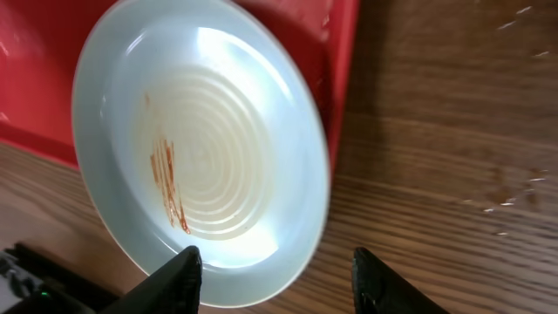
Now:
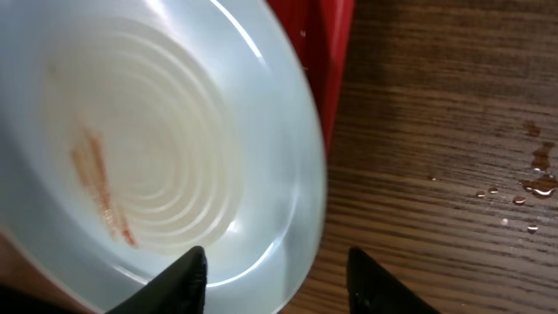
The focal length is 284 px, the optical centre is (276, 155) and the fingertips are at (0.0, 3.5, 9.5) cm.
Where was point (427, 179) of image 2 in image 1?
[414, 188]
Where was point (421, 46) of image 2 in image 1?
[401, 90]
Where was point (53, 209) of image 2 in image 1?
[130, 201]
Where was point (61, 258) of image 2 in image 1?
[133, 240]
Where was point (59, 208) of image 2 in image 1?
[135, 200]
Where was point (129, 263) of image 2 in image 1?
[179, 245]
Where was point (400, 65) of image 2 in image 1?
[387, 103]
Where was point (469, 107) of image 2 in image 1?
[439, 133]
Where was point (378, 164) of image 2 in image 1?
[376, 175]
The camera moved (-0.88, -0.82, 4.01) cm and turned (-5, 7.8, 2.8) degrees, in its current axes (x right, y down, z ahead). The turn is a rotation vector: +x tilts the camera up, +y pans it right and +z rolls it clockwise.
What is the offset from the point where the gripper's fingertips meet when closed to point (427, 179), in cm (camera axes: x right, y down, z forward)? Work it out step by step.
Match in image 1: (414, 188)
Lens distortion: small
Without the rotation = (414, 188) rotated by (5, -7.8, -2.8) degrees = (369, 156)
Disparity in x = 369 - 427 = -58 px
Pixels from centre = 369 - 276 = 93 px
Depth = (focal length * move right - pixels from centre * move ahead) / disparity = (284 * (-0.88) - 93 * 4.01) / (-58) = (-249.92 - 372.93) / (-58) = -622.85 / (-58) = 10.7 cm
Right of the camera = (x - centre x) * depth / focal length = (427 - 276) * 10.7 / 284 = 5.7 cm
Down from the camera = (y - centre y) * depth / focal length = (179 - 155) * 10.7 / 284 = 0.9 cm
From the fingertips = (right, down, depth) - fingertips = (5.7, 0.9, 10.7) - (0.0, 3.5, 9.5) = (5.7, -2.6, 1.2) cm
Would closing now pinch that exact spot? no
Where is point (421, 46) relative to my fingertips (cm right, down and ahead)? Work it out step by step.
Match in image 1: (401, 90)
Lens distortion: small
Without the rotation = (401, 90) rotated by (5, -7.8, -2.8) degrees = (356, 62)
Disparity in x = 356 - 421 = -65 px
Pixels from centre = 356 - 276 = 80 px
Depth = (focal length * move right - pixels from centre * move ahead) / disparity = (284 * (-0.88) - 80 * 4.01) / (-65) = (-249.92 - 320.8) / (-65) = -570.72 / (-65) = 8.8 cm
Right of the camera = (x - centre x) * depth / focal length = (421 - 276) * 8.8 / 284 = 4.5 cm
Down from the camera = (y - centre y) * depth / focal length = (46 - 155) * 8.8 / 284 = -3.4 cm
From the fingertips = (right, down, depth) - fingertips = (4.5, -3.4, 8.8) - (0.0, 3.5, 9.5) = (4.5, -6.9, -0.7) cm
Would closing now pinch that exact spot? no
